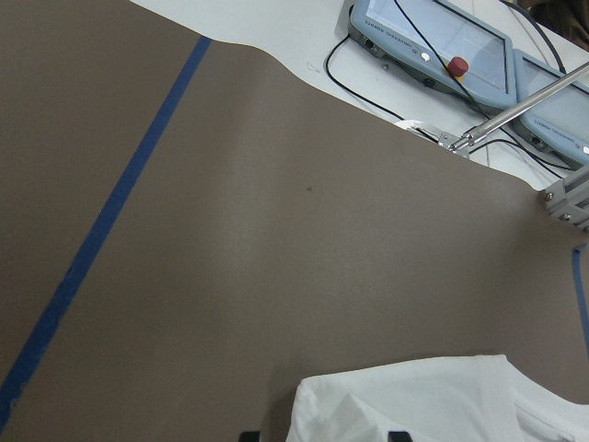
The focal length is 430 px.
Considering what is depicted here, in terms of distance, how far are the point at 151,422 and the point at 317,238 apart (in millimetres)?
159

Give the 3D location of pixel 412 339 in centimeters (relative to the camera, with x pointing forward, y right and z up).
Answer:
(30.0, 8.3, -8.1)

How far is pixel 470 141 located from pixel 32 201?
533 millimetres

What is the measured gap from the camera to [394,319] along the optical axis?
302 millimetres

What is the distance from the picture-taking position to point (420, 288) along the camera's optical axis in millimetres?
325

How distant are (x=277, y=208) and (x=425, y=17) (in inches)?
22.32

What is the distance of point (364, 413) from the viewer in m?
0.24

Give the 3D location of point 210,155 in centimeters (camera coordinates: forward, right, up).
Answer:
(31.2, -6.2, 5.0)

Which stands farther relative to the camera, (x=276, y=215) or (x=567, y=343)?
(x=567, y=343)

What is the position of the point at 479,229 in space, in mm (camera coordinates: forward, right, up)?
(384, 166, -6)

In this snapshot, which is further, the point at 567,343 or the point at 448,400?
the point at 567,343

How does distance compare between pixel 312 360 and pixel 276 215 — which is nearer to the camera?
pixel 312 360

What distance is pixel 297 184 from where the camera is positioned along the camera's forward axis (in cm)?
32.9

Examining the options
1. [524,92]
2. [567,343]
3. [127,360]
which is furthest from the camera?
[524,92]

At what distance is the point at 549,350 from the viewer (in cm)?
34.4

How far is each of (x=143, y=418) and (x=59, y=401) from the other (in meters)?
0.04

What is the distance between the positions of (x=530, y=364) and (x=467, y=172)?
0.18 meters

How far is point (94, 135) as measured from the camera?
28.4 cm

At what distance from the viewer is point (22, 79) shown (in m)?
0.28

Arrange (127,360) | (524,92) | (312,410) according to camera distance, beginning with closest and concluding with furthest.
(127,360), (312,410), (524,92)

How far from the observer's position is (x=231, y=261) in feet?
0.91

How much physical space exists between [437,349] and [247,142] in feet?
0.68

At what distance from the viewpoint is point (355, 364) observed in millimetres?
274
